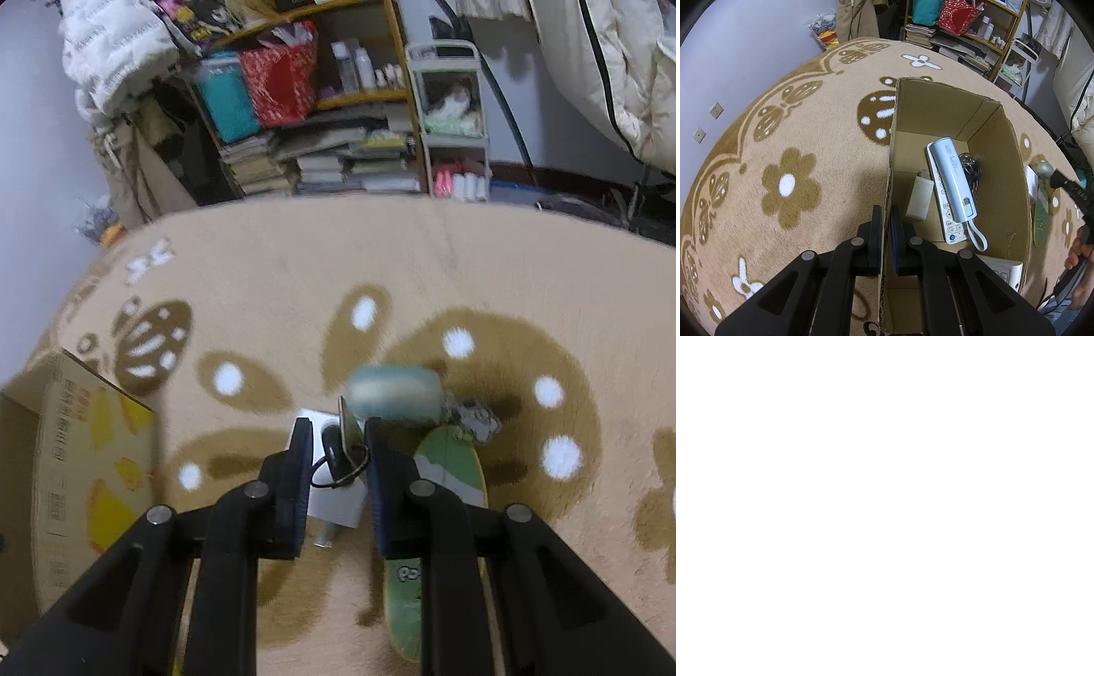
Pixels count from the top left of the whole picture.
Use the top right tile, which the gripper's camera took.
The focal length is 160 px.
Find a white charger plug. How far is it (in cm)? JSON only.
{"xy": [919, 198], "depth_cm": 17.3}
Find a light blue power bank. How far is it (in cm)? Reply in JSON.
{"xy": [955, 181], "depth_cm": 17.8}
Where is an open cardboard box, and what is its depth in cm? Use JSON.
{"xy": [1001, 160], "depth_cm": 16.2}
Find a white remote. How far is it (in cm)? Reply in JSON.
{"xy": [949, 222], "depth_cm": 19.1}
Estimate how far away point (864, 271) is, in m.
0.07
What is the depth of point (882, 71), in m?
0.32
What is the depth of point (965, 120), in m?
0.20
